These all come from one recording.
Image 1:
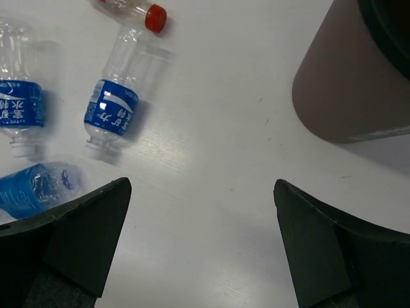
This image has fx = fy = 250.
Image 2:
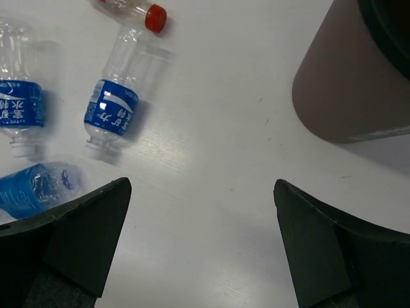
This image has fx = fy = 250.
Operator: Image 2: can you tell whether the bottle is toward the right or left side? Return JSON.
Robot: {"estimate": "left"}
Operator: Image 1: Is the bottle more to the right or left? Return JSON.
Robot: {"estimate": "left"}
